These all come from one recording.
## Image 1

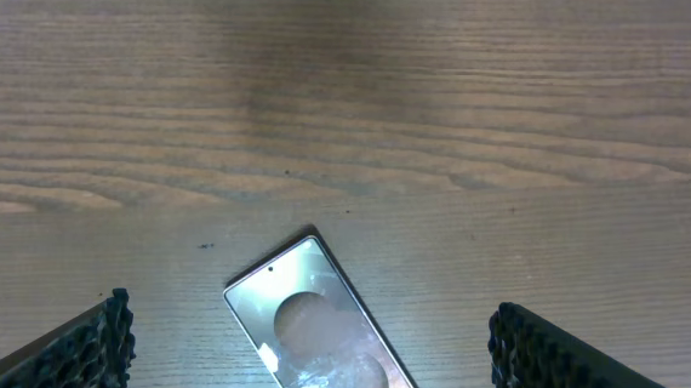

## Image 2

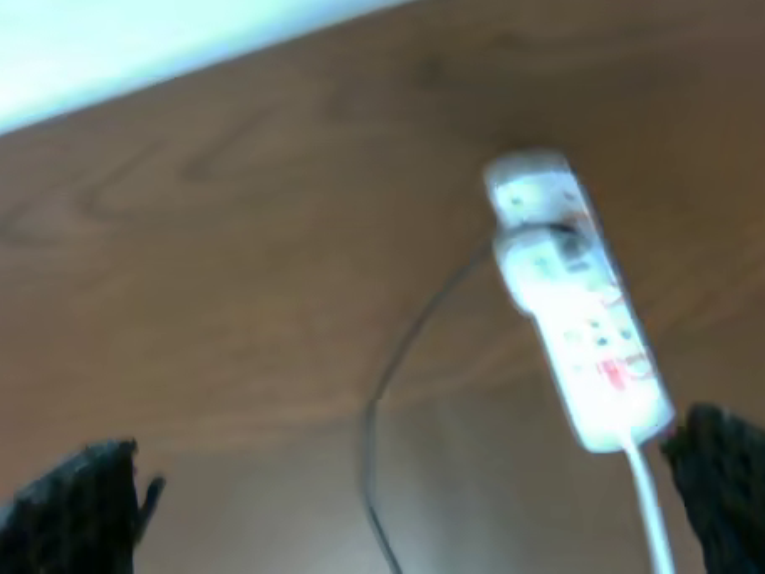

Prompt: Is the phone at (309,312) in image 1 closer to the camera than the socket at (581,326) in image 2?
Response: yes

